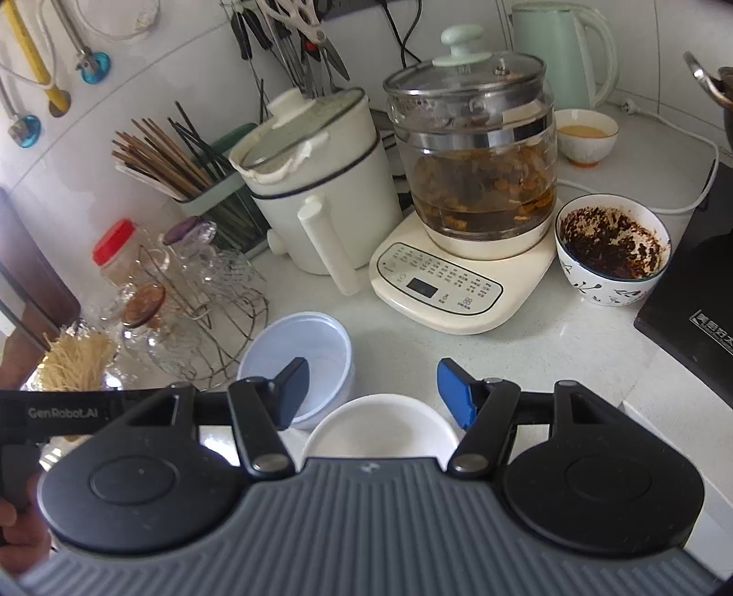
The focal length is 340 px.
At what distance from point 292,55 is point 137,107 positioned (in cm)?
26.1

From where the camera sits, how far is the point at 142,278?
1.109 ft

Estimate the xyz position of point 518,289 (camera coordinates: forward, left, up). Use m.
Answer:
(0.284, -0.132, -0.007)

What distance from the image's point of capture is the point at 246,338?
1.298 ft

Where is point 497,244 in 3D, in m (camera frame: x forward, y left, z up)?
(0.300, -0.118, 0.035)

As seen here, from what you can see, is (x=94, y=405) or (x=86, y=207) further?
(x=86, y=207)

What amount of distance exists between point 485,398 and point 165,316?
321 mm

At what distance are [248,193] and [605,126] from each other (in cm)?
55.9

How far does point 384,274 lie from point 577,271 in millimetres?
190

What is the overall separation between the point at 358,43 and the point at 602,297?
571 millimetres

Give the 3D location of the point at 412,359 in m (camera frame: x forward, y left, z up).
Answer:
(0.313, -0.038, -0.074)

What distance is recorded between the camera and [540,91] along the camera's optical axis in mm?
213

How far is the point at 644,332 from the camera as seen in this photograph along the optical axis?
0.239 metres

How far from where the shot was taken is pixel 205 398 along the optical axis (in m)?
0.083

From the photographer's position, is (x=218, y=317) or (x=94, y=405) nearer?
(x=94, y=405)

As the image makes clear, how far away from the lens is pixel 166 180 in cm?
39.2

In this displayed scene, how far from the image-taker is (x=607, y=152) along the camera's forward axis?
380 mm

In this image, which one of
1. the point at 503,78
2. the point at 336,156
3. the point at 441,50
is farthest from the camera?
the point at 441,50

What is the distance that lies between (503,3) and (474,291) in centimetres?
78.9

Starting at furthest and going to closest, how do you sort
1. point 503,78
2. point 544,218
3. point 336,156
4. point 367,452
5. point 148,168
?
point 148,168
point 336,156
point 544,218
point 367,452
point 503,78

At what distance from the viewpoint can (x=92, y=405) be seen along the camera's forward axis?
0.351 feet

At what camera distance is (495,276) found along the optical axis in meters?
0.302

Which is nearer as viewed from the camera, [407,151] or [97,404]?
[97,404]
